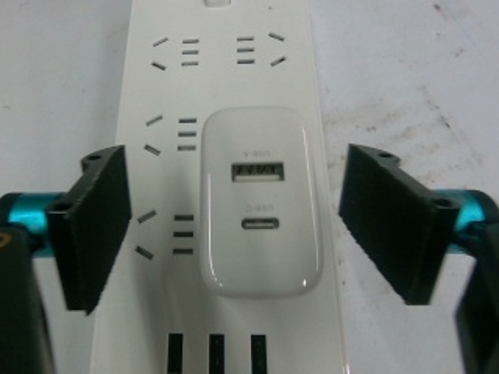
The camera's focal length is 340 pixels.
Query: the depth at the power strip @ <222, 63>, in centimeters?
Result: around 15.2 cm
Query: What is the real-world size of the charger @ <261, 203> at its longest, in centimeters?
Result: around 7.4 cm
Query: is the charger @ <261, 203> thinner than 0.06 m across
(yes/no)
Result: yes
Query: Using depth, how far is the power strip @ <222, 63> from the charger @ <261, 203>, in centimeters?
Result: around 6.9 cm
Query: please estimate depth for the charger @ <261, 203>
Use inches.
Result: around 4.9 in
